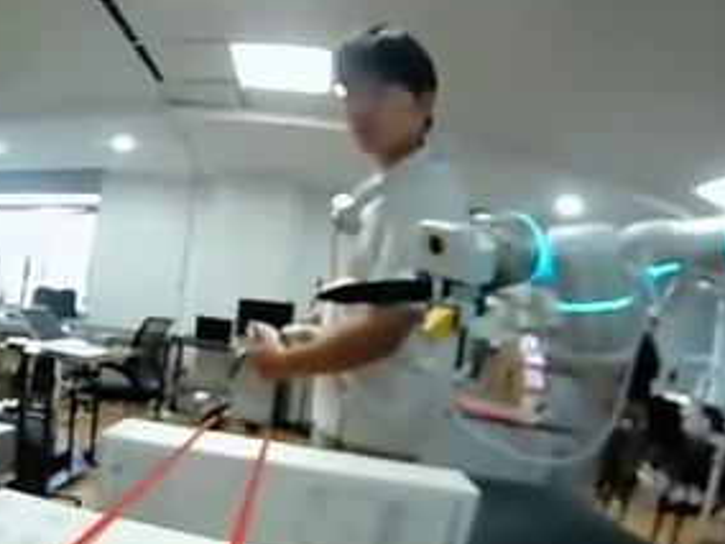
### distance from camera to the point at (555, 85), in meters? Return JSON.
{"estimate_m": 3.17}

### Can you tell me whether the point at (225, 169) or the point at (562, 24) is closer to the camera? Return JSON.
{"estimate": "point at (562, 24)"}

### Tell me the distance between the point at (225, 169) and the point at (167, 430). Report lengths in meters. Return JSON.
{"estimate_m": 5.11}

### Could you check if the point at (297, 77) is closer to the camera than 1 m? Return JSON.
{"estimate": false}

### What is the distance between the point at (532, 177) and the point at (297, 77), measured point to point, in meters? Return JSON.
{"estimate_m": 2.51}

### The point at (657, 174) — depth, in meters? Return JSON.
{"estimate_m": 4.12}

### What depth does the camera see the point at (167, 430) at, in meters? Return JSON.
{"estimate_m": 0.39}

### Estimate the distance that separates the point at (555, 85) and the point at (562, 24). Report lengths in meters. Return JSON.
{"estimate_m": 0.70}

